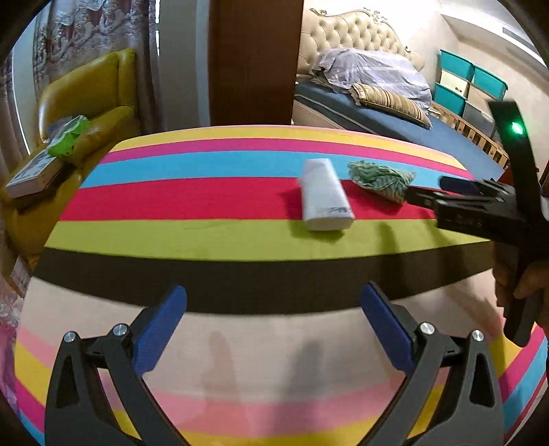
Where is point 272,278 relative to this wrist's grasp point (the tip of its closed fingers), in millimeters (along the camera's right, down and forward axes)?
(-1, 3, 18)

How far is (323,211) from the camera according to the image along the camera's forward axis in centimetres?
16.9

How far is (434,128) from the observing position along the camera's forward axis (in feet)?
3.588

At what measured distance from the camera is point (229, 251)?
162 mm

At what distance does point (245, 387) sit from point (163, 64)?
1.515 meters

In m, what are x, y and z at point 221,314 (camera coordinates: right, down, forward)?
(-0.035, 0.059, 0.128)

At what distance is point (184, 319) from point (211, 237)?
0.073 metres

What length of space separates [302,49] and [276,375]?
1973 millimetres

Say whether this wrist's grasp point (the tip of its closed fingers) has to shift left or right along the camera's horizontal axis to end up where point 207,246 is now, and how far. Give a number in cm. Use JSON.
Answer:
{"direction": "left", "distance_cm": 5.4}

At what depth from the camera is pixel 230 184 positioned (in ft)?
0.722

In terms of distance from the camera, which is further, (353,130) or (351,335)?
(353,130)

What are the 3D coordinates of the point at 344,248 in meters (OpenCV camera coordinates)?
(0.059, 0.019, 0.170)

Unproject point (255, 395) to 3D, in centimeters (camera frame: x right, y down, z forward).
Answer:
(-1.1, 9.9, 9.3)

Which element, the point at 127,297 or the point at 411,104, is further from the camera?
the point at 411,104

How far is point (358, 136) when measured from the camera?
340mm

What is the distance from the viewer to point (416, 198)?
0.168 metres

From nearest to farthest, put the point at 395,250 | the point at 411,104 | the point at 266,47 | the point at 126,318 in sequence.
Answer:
the point at 126,318
the point at 395,250
the point at 266,47
the point at 411,104

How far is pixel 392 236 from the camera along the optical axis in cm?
18.3

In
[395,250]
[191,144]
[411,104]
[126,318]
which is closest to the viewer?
[126,318]

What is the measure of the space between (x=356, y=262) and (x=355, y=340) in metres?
0.065

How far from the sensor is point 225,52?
0.419 m

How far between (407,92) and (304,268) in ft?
6.383

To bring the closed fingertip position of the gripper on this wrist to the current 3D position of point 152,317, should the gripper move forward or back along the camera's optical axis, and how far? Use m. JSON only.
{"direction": "back", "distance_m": 0.057}

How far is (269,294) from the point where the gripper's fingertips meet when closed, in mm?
16

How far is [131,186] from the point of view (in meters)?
0.213

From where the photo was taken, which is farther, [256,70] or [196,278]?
[256,70]

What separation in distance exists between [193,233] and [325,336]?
0.133 metres
